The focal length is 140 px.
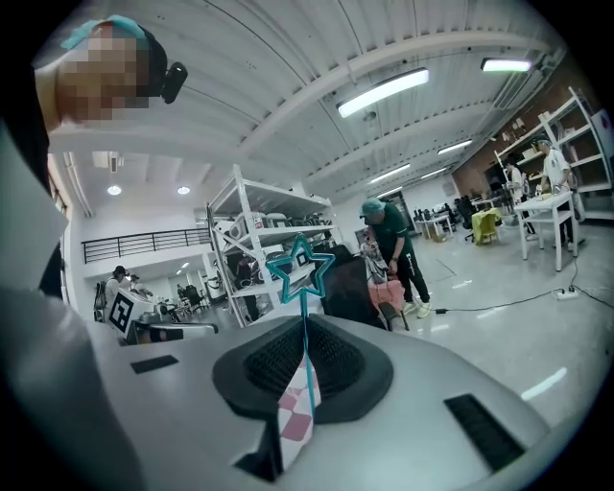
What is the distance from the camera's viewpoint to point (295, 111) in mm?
1268

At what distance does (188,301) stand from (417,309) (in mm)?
6680

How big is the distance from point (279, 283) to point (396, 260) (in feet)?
3.983

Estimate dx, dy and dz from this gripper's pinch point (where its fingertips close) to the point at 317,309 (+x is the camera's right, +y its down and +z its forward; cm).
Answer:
(10.5, 55.8, 116.5)

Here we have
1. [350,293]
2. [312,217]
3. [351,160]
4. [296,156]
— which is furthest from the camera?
[351,160]

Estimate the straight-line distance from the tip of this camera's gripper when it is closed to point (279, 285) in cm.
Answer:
95.2

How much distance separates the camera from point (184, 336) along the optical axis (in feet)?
0.501

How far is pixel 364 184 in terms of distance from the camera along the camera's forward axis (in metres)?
4.402

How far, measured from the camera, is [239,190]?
97.8 cm

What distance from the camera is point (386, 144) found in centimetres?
235.5

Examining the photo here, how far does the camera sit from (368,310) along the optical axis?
43.41 inches

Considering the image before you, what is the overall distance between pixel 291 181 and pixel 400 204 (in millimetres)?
4151

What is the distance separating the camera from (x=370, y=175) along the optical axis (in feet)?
13.814

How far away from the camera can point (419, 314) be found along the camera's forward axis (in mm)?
1314

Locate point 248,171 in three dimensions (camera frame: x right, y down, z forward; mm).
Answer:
(-937, -1183, 2115)

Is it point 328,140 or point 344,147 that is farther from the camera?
point 344,147

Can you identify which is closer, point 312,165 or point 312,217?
point 312,217

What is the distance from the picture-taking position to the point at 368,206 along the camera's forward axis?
128.7 cm

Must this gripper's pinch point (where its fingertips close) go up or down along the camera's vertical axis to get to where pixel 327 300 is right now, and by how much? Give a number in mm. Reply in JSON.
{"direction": "down", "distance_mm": 454}

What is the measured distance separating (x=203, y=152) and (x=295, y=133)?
131.4 cm

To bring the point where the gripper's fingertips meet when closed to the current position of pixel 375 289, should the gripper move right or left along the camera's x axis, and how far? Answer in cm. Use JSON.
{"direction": "right", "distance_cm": 71.1}

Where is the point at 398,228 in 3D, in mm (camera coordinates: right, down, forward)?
(921, -150, 1297)

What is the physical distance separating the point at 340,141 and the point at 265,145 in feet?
4.485

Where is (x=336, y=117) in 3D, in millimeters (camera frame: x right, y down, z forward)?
(434, -1844, 1685)

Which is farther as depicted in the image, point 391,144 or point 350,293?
point 391,144

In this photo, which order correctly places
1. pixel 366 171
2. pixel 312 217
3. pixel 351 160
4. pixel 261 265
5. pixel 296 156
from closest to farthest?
1. pixel 261 265
2. pixel 312 217
3. pixel 296 156
4. pixel 351 160
5. pixel 366 171

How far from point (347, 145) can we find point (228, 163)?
218.9 centimetres
